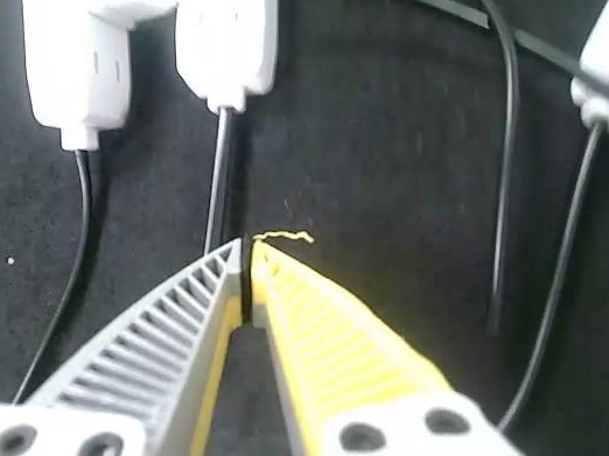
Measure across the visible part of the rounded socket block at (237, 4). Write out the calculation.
Physical size ≈ 3.2 cm
Endpoints: (180, 4), (278, 4)
Size in pixels = 278 - 180 = 98 px
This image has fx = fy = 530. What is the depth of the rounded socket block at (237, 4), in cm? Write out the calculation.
Distance from the camera = focal length × physical size / size in pixels = 530 × 3.2 / 98 = 17.3 cm
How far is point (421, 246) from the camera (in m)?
0.155
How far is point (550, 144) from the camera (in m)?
0.156
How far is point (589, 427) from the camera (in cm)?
13.3
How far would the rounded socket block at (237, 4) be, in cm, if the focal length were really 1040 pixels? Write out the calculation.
Distance from the camera = focal length × physical size / size in pixels = 1040 × 3.2 / 98 = 34.0 cm
